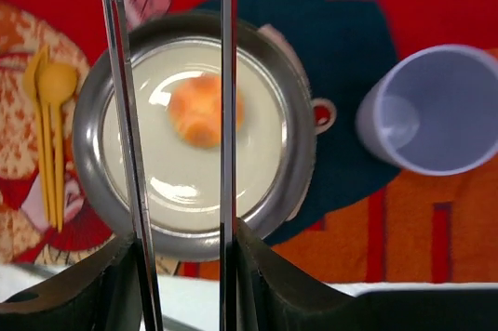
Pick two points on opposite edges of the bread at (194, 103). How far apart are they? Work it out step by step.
Physical span: about 5.7 cm
Edge pixels: (194, 78), (194, 145)
Apparent span = 145 - 78 = 67 px
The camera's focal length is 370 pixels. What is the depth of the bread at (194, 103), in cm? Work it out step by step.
Depth = focal length * physical span / apparent span = 370 * 5.7 / 67 = 31.5 cm
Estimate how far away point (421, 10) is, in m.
0.30
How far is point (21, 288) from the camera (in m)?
0.42
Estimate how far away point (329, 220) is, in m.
0.34
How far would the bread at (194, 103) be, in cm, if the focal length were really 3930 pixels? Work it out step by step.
Depth = focal length * physical span / apparent span = 3930 * 5.7 / 67 = 334.3 cm
